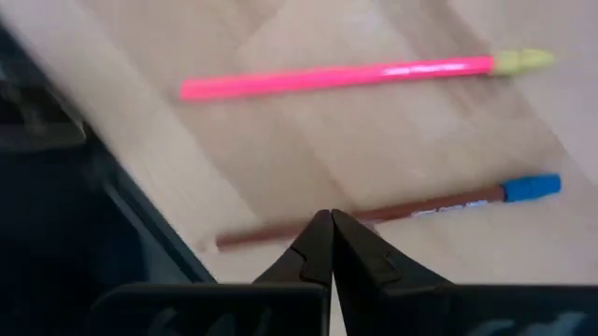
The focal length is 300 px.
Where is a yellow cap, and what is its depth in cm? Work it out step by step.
Location: (519, 62)
Endpoints: (494, 64), (553, 58)
Size in the image = √((553 − 494)² + (64 − 58)²) = 59 px
Real size ≈ 2.5 cm
Distance = focal length × real size / size in the image = 300 × 2.5 / 59 = 12.7 cm
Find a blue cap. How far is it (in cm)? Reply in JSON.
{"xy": [532, 188], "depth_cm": 14.0}
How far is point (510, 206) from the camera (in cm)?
14.5
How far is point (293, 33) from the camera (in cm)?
15.0
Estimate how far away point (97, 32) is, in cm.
16.6
